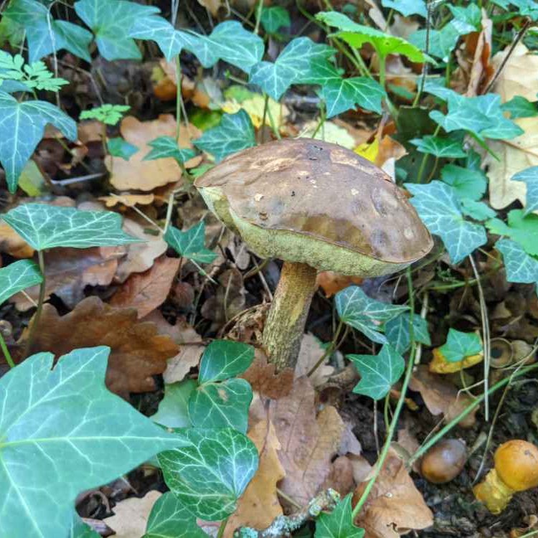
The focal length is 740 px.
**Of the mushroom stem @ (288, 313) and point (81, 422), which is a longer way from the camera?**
It would be the mushroom stem @ (288, 313).

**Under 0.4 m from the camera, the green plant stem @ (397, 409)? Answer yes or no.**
Yes.

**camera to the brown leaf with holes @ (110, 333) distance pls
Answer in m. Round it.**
About 0.32 m from the camera.

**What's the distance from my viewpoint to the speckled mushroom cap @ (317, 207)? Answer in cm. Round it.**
27 cm from the camera.

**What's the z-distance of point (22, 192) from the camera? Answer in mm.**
It's roughly 389 mm from the lens.

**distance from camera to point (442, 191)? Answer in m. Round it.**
Estimated at 0.35 m.

